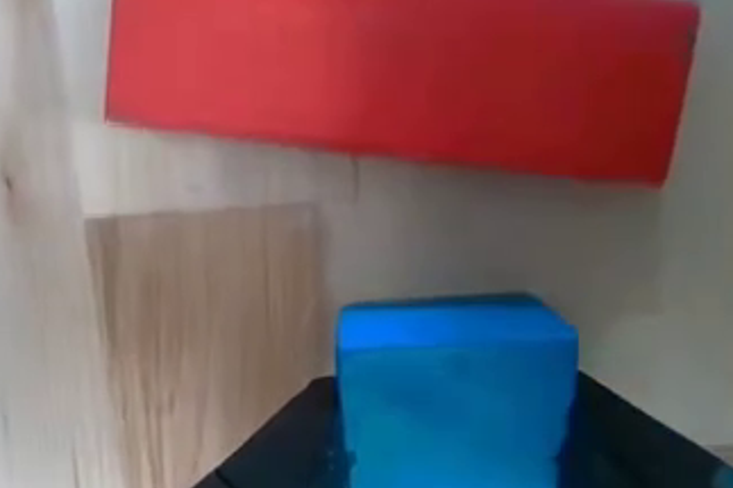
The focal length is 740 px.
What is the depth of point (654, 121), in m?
0.093
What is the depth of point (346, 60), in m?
0.094
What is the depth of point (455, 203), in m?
0.115
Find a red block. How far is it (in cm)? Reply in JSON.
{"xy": [298, 51], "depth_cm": 9.4}
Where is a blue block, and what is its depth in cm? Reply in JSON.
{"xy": [455, 366], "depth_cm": 9.2}
